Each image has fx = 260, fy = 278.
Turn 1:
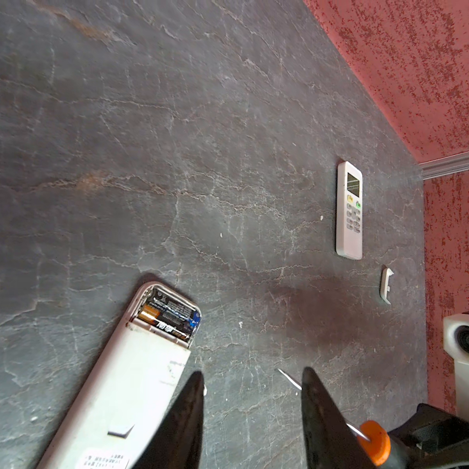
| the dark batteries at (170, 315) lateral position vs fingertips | 5.7 centimetres left |
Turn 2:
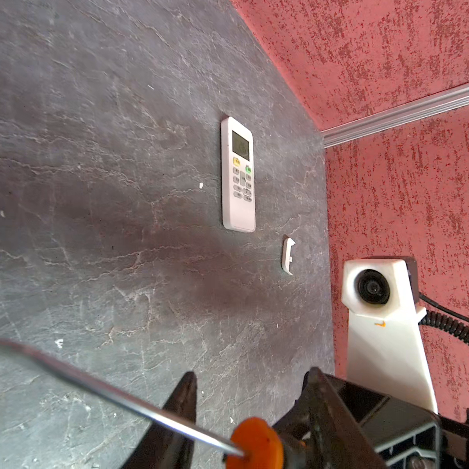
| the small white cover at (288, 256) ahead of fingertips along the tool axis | 31.7 centimetres |
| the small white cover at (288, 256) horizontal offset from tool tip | 6.4 centimetres right |
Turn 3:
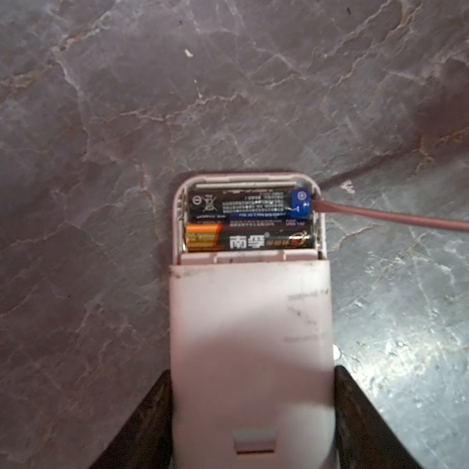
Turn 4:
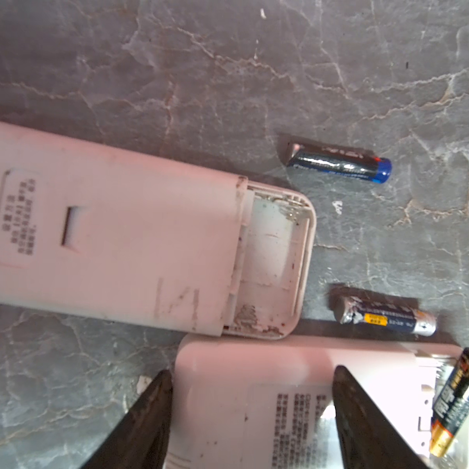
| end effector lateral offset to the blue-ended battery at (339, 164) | 3.5 centimetres right |
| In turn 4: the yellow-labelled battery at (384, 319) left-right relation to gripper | right |
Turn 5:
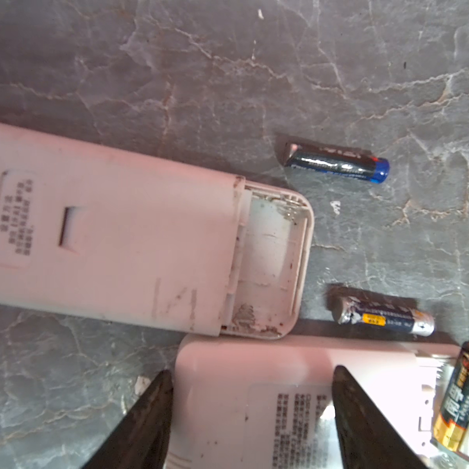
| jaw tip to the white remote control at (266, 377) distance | 0.7 centimetres |
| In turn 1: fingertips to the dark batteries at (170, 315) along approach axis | 8.5 centimetres |
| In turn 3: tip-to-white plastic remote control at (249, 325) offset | 0.0 centimetres left, 2.6 centimetres up and 0.1 centimetres forward |
